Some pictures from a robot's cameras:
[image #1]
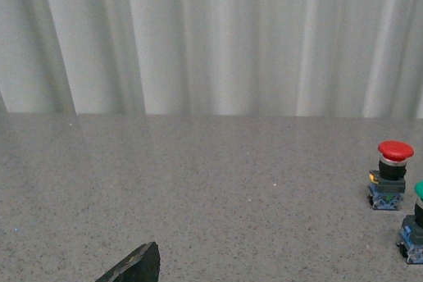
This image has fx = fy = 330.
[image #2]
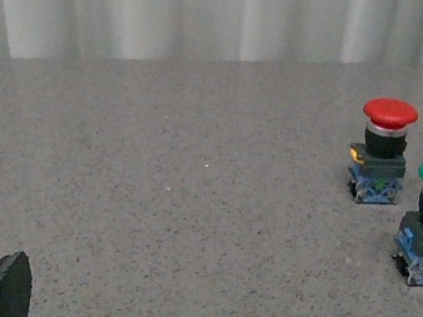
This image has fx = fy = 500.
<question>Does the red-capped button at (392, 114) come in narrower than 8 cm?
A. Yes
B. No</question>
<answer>A. Yes</answer>
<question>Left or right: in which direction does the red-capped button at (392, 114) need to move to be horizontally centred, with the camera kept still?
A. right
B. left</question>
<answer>B. left</answer>
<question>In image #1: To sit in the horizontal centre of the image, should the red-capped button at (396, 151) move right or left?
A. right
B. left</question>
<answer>B. left</answer>
